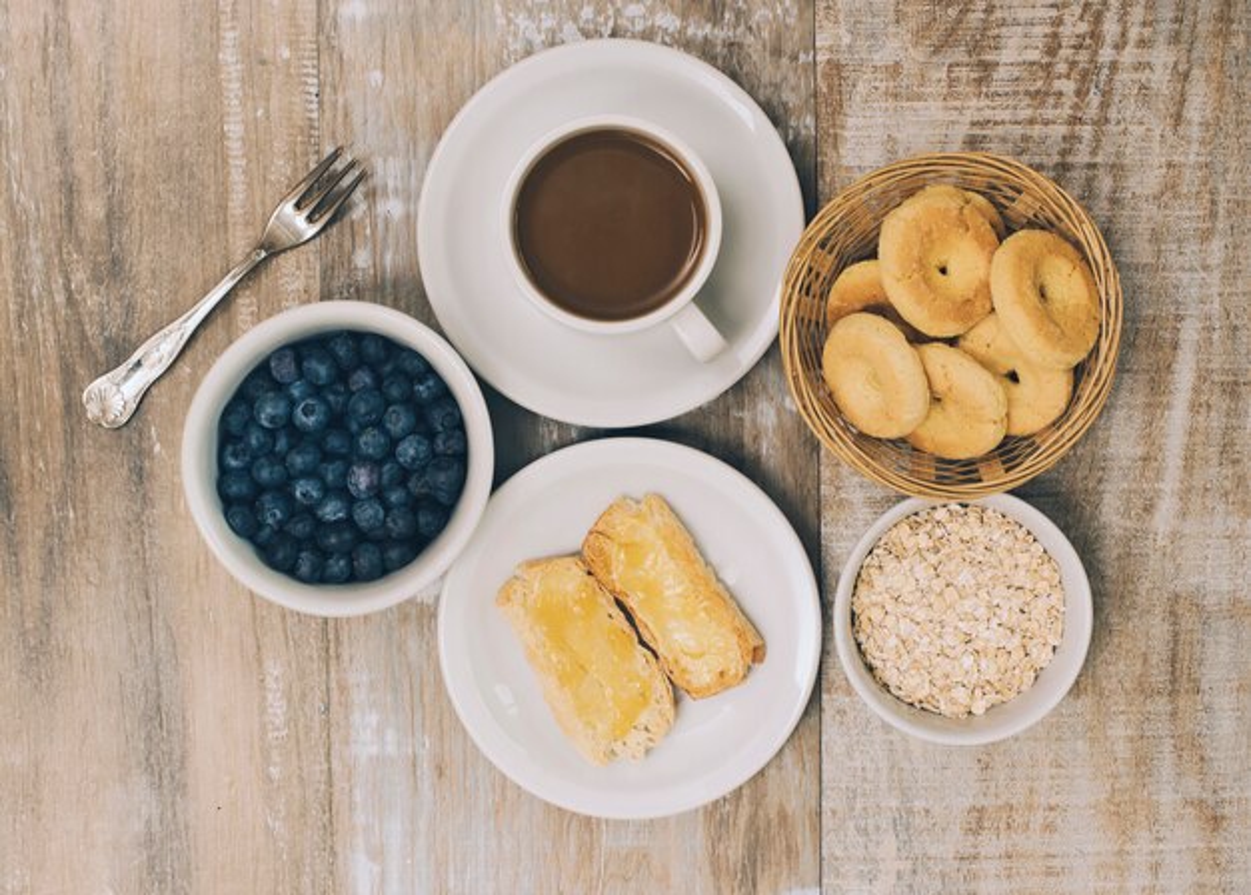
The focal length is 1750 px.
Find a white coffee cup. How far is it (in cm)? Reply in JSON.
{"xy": [692, 286], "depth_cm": 65.6}
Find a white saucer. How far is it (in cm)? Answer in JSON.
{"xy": [550, 344], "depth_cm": 69.9}
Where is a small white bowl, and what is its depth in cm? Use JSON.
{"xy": [206, 458], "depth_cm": 66.0}
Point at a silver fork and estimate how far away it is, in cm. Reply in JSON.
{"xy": [180, 330], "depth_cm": 71.3}
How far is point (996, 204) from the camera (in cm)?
69.2
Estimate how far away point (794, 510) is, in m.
0.731
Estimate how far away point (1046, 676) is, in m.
0.711
